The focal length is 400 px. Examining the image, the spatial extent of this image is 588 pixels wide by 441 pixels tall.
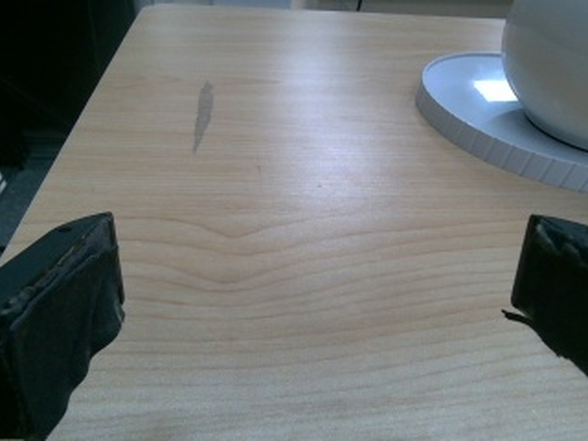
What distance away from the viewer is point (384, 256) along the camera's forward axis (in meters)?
0.170

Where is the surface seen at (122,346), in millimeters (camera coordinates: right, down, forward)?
(-56, 41, 127)

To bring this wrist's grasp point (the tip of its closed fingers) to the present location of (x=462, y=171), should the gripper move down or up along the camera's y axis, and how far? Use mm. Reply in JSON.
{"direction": "up", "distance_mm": 35}

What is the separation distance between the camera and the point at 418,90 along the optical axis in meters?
0.286

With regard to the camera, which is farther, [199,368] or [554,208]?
[554,208]

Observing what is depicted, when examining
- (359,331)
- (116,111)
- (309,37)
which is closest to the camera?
(359,331)

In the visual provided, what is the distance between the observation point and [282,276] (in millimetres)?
156

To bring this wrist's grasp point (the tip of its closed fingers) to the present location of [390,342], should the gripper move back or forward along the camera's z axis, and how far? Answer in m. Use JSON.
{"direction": "forward", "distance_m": 0.025}

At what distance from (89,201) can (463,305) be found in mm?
165

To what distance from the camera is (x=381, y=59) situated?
0.346 metres

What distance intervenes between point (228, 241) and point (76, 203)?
73mm

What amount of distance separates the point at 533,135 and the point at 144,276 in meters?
0.226

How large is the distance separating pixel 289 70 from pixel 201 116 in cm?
10.0

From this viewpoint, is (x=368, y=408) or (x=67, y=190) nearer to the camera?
(x=368, y=408)

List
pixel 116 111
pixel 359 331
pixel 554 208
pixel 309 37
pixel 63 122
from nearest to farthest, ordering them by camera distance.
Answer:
pixel 359 331, pixel 554 208, pixel 116 111, pixel 309 37, pixel 63 122

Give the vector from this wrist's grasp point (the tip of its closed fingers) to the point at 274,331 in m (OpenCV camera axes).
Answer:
(-0.011, 0.031, 0.023)

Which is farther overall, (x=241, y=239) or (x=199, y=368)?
(x=241, y=239)

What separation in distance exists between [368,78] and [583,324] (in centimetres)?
27.1

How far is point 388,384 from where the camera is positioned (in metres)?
0.127

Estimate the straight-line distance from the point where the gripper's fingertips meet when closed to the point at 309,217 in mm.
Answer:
70

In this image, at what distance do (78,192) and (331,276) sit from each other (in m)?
0.123

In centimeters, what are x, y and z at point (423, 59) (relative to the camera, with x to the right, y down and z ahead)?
(11.3, -14.1, 35.5)

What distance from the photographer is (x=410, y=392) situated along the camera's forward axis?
126 mm

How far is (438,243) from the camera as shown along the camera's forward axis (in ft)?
0.587

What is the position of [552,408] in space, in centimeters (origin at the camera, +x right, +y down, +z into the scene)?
(8.0, 5.9, 12.7)

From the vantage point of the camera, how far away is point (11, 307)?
0.055 m

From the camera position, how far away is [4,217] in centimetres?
117.6
